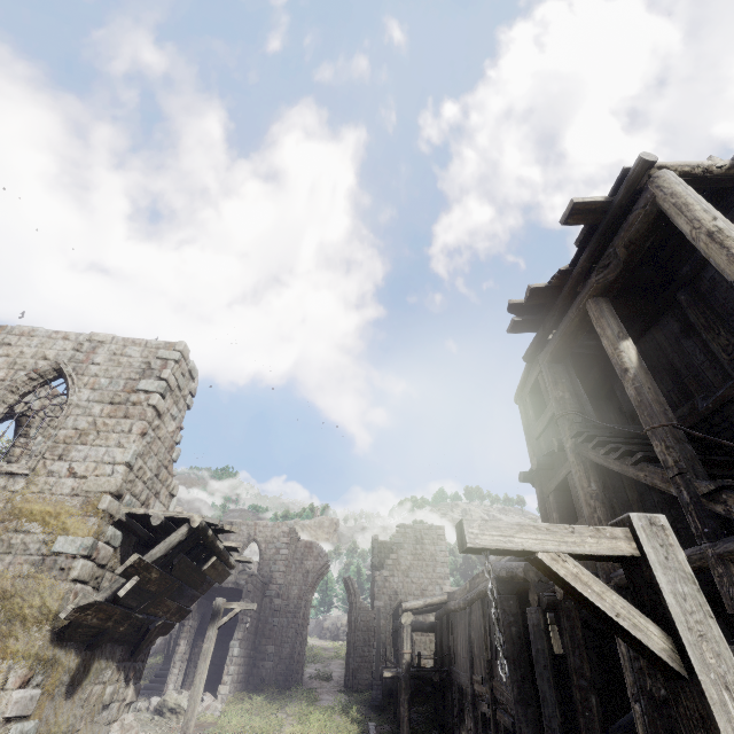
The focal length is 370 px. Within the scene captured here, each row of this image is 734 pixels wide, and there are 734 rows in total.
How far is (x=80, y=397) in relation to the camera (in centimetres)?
1000

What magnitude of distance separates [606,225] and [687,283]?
260cm

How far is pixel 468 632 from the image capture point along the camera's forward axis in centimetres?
1372

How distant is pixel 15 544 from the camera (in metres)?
7.71

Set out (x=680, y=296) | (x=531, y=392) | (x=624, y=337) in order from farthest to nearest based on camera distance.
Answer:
(x=531, y=392) > (x=680, y=296) > (x=624, y=337)

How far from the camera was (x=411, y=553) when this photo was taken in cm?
3053

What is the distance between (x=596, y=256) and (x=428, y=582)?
2922 cm

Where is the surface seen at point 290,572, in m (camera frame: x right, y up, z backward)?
(-6.06, -16.36, -29.17)

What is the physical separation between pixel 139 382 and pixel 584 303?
11526 mm

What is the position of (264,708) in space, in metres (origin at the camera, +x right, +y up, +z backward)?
(-5.51, -18.30, -19.69)

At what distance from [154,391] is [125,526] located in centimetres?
349

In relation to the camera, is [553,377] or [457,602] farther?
[457,602]

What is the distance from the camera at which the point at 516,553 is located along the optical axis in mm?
2545

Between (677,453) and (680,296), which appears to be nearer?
(677,453)

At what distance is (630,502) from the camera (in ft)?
23.3

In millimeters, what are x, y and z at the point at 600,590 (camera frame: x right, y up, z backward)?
(1520, -1453, -2391)

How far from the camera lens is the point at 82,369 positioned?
10.5 metres

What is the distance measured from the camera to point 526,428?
10.6m

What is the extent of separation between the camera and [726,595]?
14.0 feet

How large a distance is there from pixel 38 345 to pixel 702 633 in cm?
1481

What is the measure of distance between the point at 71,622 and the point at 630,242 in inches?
503

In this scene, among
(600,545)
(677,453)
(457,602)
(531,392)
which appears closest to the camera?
(600,545)

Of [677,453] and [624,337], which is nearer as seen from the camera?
[677,453]
